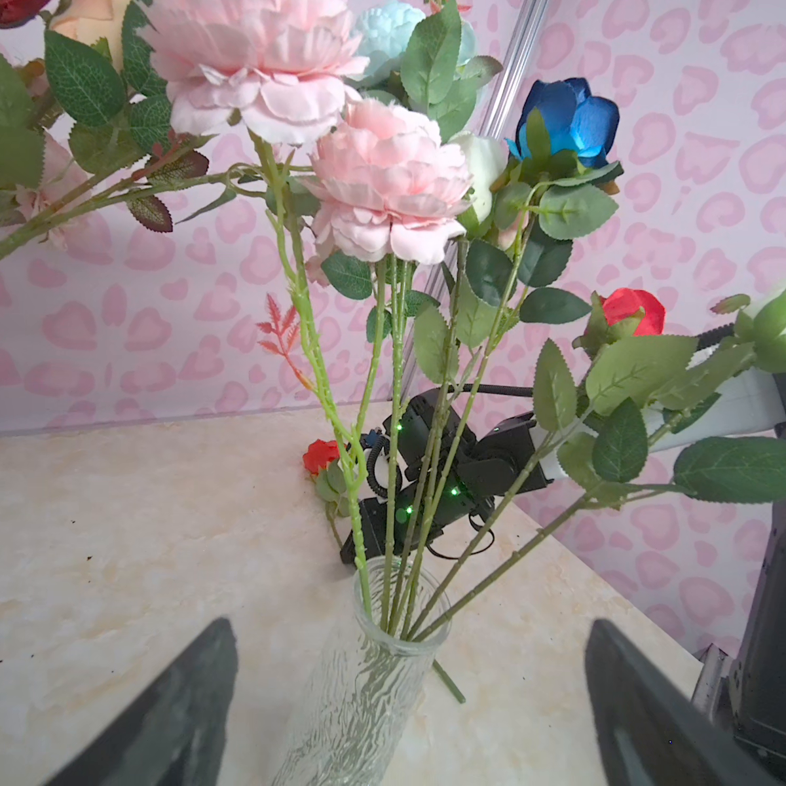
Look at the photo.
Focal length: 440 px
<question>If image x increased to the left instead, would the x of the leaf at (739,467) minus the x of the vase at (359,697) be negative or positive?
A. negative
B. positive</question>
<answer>A</answer>
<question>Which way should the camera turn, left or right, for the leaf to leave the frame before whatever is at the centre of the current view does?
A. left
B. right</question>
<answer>A</answer>
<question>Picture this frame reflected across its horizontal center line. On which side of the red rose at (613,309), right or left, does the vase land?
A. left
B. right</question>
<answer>A</answer>
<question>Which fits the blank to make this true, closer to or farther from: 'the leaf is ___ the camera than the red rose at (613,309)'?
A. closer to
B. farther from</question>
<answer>A</answer>
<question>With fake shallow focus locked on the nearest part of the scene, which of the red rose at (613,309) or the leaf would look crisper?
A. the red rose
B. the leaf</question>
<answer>B</answer>
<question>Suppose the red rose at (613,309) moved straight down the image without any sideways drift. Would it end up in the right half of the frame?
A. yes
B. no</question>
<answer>A</answer>
